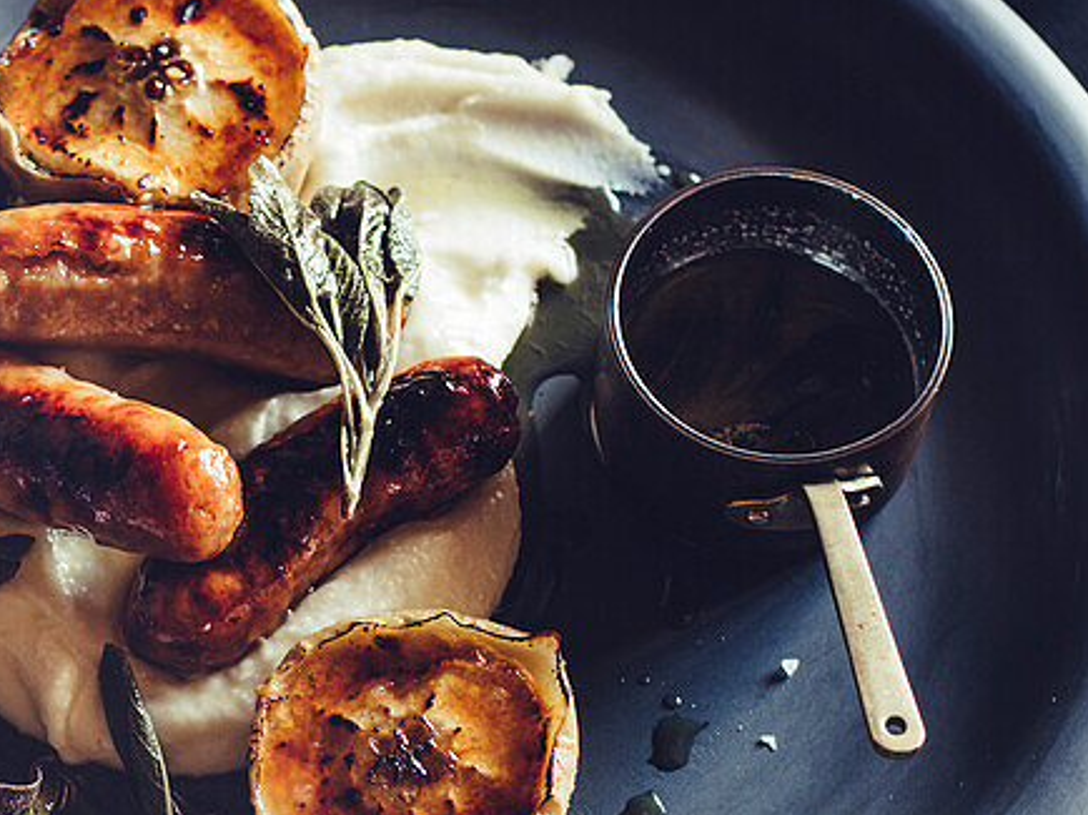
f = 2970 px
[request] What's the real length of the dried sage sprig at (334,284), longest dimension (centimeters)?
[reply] 7 centimeters
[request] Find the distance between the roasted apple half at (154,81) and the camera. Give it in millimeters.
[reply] 603 millimeters
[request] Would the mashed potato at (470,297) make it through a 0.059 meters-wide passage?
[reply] No
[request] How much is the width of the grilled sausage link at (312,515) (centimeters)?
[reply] 3 centimeters
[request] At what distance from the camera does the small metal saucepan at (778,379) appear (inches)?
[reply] 23 inches
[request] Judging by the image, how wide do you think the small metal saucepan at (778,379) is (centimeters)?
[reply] 7 centimeters
